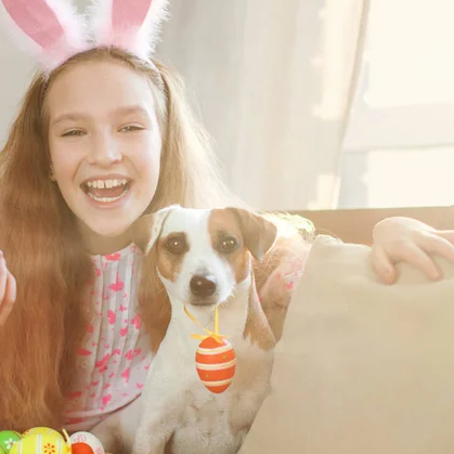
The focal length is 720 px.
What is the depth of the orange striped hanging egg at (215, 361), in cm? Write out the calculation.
Opposite edges: (215, 335), (215, 393)
Actual size ≈ 7.8 cm
Size in the image = 393 − 335 = 58 px
Depth = focal length × actual size ÷ size in the image = 720 × 7.8 ÷ 58 = 96.8 cm
